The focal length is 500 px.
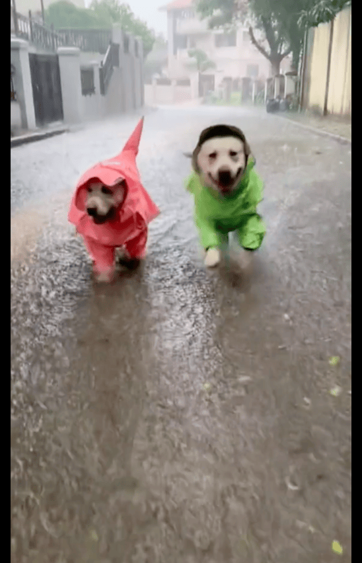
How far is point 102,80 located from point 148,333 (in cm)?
1896

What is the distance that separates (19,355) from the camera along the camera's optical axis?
6.82ft

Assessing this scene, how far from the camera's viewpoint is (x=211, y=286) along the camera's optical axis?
2.71 metres

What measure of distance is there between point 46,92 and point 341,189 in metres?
11.3

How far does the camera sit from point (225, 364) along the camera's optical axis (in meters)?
1.98

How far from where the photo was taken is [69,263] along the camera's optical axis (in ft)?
10.3

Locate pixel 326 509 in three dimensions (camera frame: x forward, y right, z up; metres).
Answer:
(1.31, 0.38, -0.60)

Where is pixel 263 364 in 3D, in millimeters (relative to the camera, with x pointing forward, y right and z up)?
(1971, 327, -327)

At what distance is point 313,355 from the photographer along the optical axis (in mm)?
2040

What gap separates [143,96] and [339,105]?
52.7ft

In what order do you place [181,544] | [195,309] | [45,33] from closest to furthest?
1. [181,544]
2. [195,309]
3. [45,33]

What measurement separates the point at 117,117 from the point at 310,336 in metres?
18.9

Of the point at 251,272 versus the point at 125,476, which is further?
the point at 251,272

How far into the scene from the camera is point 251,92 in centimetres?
3427

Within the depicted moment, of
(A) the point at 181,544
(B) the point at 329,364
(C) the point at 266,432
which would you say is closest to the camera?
(A) the point at 181,544

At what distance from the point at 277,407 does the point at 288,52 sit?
22301mm

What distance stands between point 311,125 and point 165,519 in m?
12.7

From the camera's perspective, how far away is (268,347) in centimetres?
210

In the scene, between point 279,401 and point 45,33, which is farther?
point 45,33

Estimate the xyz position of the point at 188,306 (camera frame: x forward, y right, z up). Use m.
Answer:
(2.49, 0.04, -0.13)

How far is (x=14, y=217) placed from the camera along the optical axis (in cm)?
429

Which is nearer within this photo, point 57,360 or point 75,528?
point 75,528

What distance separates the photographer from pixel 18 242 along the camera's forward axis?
140 inches
